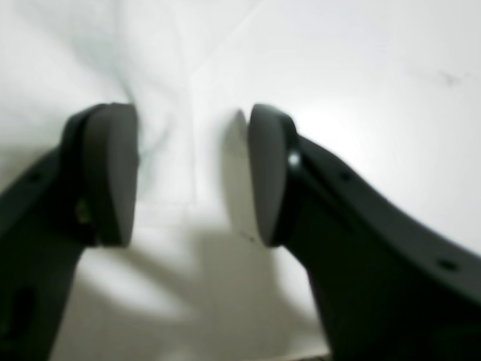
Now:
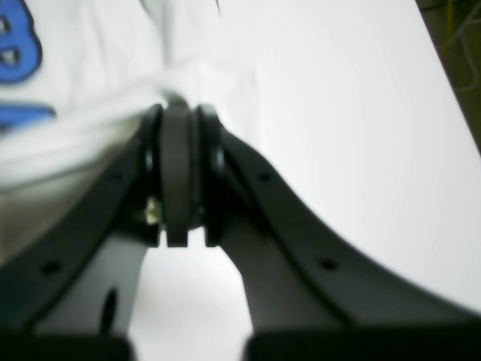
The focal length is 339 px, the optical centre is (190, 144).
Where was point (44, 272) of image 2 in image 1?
on the gripper
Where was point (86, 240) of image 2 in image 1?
on the gripper
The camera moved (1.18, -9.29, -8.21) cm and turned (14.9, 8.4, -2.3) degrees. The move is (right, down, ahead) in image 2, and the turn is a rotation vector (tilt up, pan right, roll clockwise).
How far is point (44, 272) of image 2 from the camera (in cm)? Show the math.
Match in image 1: it moves with the camera, so can't triangulate
Depth by eye ~ 5.8 cm
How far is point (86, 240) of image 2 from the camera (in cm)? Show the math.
Match in image 1: it moves with the camera, so can't triangulate
Depth by eye ~ 6.5 cm
